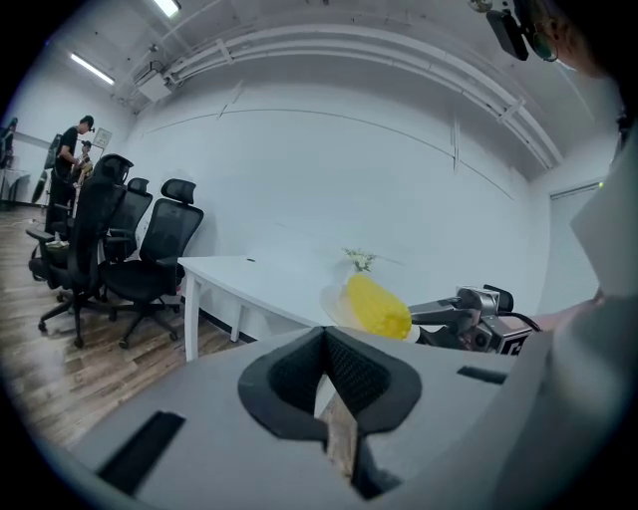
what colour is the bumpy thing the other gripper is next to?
it's bright yellow.

What's the distance to the surface at 337,187 from the camera position? Answer in a sentence.
From the lens, the surface at 337,187 is about 1.136 m away.

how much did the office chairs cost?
can't tell from a photo

Estimate how far the surface at 392,319 lies from the table at 248,274 in the physical scene. Answer in a sentence.
The vector from the table at 248,274 to the surface at 392,319 has a length of 0.764 m.

How much depth separates the surface at 392,319 from the surface at 432,269? Answer in a sentence.
The depth offset of the surface at 432,269 relative to the surface at 392,319 is 0.913 m.

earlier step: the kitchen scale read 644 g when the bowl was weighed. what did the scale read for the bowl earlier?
it read 644 g.

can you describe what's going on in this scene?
it's an indoor room with pale walls and a wood-look floor, seen through a wide round lens with gripper jaws in front. there's a table with a small bunch of flowers and a corn-like object near it, and some office chairs off to the left. a person in dark clothes is standing further back on the left.

i need the depth for the table at 248,274
Answer in a sentence.
Looking through the camera, the table at 248,274 is about 0.760 m away.

